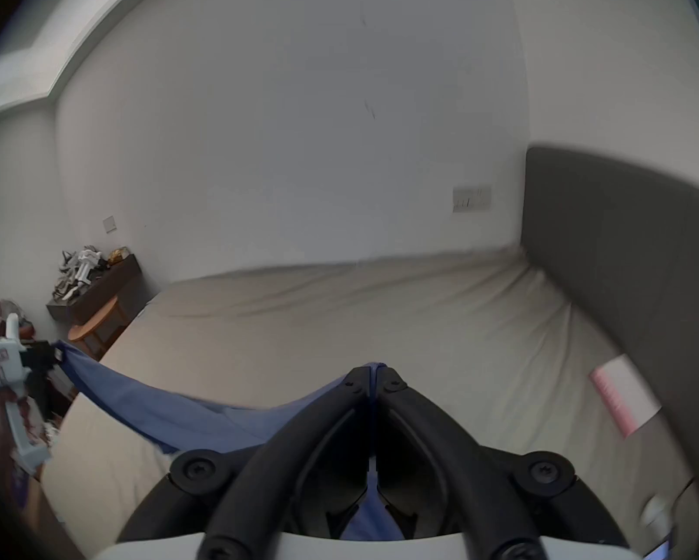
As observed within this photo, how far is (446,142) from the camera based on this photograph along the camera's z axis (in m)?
0.799

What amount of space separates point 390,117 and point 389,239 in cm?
50.1

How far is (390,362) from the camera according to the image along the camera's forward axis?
59.5 centimetres

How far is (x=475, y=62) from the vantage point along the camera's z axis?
60.4 cm

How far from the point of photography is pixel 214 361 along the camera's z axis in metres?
0.697

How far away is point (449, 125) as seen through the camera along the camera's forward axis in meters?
0.763

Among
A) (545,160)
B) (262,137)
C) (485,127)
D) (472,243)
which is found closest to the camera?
(545,160)

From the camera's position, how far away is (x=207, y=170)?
3.084 feet

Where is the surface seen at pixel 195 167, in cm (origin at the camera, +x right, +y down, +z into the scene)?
(-73.3, -50.2, 93.4)

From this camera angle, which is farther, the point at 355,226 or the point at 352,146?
the point at 355,226

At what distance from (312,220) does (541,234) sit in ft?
3.101

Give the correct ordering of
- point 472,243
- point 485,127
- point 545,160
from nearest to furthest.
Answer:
point 545,160 → point 485,127 → point 472,243

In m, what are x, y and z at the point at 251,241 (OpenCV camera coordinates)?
(-0.466, -0.178, 1.103)

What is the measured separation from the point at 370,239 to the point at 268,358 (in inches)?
24.92

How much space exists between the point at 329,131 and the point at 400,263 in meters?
0.602

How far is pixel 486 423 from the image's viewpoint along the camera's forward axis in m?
0.393

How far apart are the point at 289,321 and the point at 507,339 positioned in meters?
0.670

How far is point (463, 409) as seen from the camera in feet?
1.429

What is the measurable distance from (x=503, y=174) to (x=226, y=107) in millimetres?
1201

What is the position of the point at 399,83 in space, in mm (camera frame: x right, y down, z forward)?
(166, -721, 704)

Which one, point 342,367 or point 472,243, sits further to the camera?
point 472,243

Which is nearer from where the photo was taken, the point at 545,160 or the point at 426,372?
the point at 426,372

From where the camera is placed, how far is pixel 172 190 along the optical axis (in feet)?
3.279
